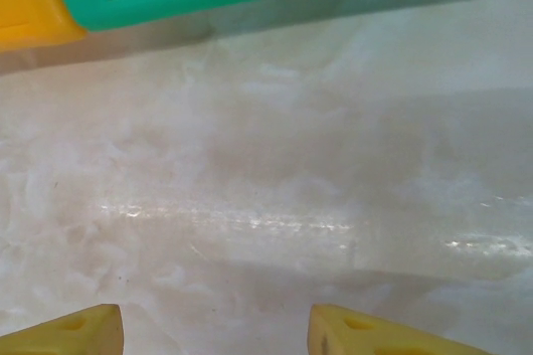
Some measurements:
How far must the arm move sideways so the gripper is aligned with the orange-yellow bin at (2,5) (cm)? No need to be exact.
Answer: Approximately 7 cm left.
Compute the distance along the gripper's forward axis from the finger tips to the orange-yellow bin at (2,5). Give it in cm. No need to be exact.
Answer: I'd say 7 cm.
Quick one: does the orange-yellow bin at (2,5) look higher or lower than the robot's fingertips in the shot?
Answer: In the shot, the orange-yellow bin at (2,5) appears higher than the robot's fingertips.
